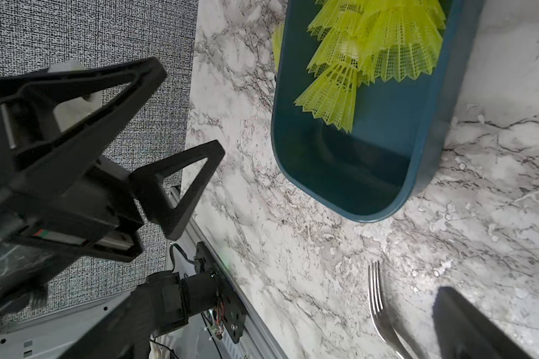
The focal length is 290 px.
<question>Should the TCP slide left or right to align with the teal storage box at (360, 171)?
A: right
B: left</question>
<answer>A</answer>
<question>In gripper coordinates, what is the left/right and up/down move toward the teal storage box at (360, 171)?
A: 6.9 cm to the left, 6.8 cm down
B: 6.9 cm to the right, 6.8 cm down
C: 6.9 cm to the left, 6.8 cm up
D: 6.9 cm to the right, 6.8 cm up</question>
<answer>B</answer>
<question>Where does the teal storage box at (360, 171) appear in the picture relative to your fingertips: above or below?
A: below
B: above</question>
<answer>B</answer>
